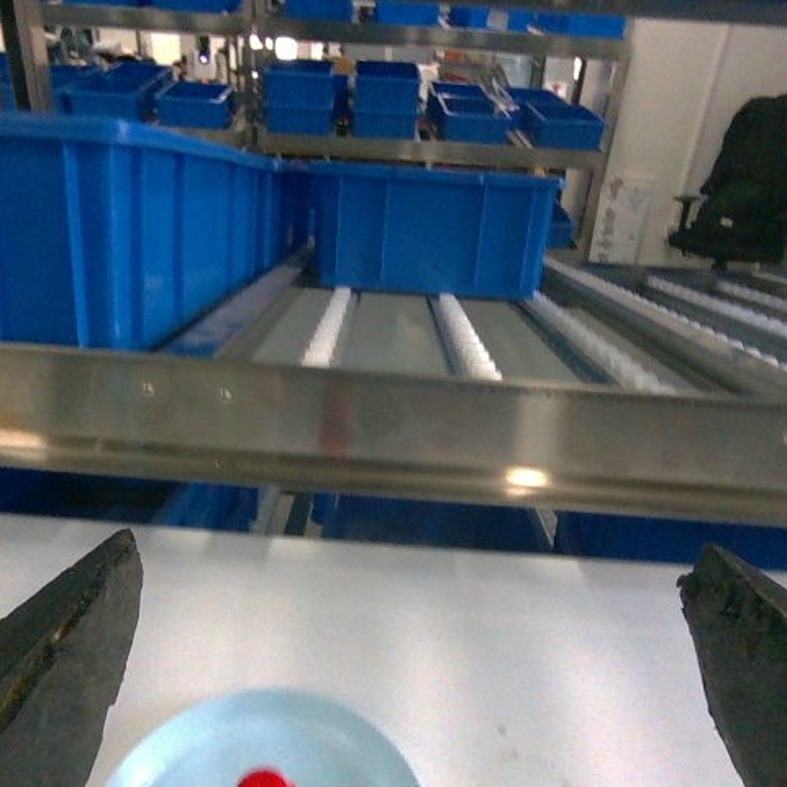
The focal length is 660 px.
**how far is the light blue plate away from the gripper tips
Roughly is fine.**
35 cm

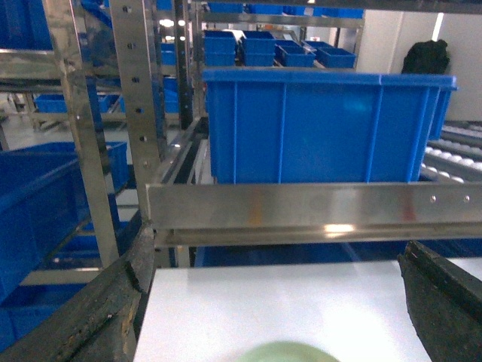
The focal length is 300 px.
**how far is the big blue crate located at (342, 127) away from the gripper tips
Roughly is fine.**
36 cm

